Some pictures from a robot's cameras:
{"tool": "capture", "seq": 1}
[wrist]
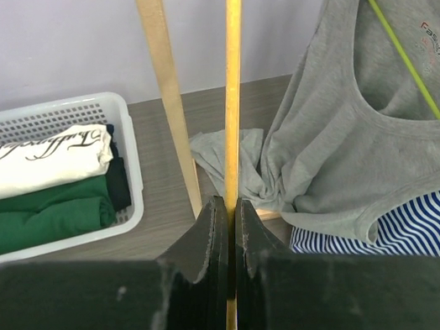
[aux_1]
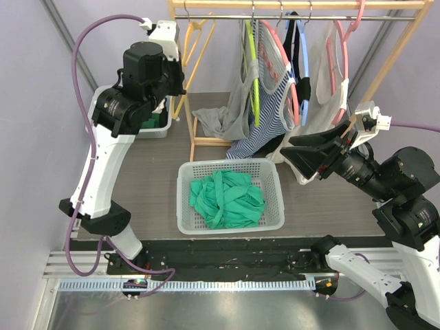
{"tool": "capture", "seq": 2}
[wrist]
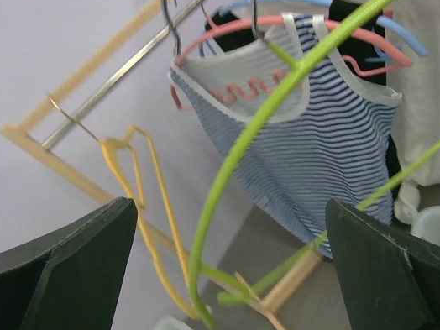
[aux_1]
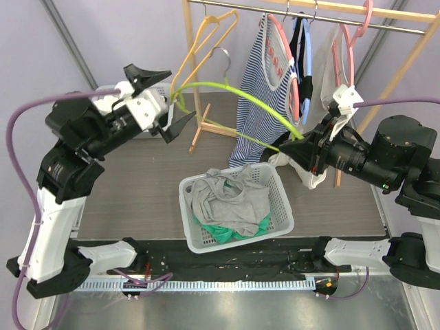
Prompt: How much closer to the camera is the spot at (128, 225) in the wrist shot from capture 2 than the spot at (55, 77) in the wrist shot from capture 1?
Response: 465mm

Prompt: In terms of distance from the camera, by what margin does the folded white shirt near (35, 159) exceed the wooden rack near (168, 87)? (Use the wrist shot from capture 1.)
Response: 327mm

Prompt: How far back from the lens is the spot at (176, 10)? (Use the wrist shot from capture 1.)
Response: 538mm

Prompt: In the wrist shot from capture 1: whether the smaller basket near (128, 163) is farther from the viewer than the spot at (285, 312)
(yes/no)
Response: Yes

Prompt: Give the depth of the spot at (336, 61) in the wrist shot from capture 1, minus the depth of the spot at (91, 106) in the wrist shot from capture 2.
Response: -83mm

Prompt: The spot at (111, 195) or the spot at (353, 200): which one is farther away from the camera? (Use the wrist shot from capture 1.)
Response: The spot at (111, 195)

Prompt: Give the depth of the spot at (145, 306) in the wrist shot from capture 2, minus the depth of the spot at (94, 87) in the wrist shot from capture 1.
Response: 112mm

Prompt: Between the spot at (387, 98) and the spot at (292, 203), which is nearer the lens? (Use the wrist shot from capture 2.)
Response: The spot at (387, 98)

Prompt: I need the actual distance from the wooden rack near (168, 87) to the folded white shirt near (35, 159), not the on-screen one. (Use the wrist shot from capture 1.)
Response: 421mm

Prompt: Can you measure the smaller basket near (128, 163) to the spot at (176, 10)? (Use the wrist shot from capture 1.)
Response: 261mm

